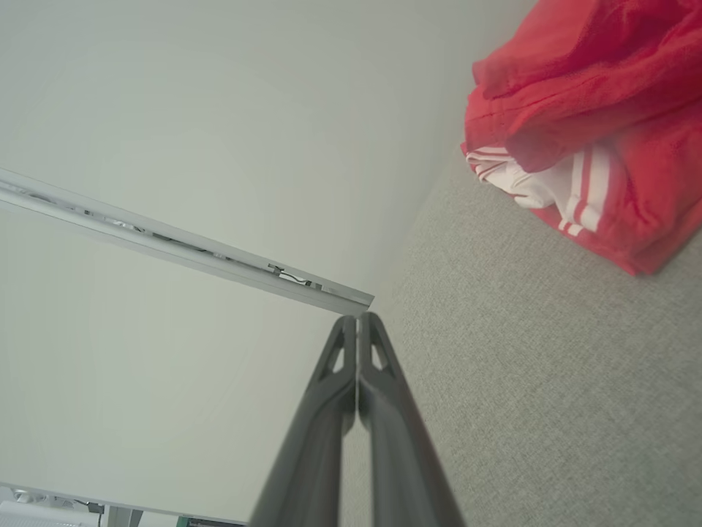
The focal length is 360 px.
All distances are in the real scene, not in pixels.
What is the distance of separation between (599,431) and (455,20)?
621 mm

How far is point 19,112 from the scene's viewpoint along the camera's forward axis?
1.918ft

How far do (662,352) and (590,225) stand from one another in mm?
57

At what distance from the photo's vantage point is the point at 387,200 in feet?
2.321

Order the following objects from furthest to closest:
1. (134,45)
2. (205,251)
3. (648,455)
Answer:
(205,251), (134,45), (648,455)

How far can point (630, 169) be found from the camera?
0.156 m

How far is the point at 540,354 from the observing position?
0.187m

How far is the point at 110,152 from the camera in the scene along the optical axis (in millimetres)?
631

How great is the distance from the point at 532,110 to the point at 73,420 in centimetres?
119.0

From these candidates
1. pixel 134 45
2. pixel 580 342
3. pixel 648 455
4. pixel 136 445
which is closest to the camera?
pixel 648 455

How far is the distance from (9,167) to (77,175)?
0.120m

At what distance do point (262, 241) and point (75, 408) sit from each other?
0.674m

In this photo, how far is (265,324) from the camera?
2.702ft

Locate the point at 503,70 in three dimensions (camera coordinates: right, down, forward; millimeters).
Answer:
(75, -96, 176)

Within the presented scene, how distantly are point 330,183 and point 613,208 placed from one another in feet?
1.869

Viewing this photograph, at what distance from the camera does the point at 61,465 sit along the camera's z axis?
984 millimetres

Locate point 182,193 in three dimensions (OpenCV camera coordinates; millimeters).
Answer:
(-316, -131, 676)

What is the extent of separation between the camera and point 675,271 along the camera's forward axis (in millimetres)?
140

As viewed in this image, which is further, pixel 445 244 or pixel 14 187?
pixel 14 187

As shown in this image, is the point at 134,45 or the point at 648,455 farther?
the point at 134,45

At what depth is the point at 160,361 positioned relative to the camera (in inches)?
33.32

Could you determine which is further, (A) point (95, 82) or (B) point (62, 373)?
(B) point (62, 373)

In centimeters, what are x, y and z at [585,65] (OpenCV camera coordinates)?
(10.7, -9.0, 16.0)
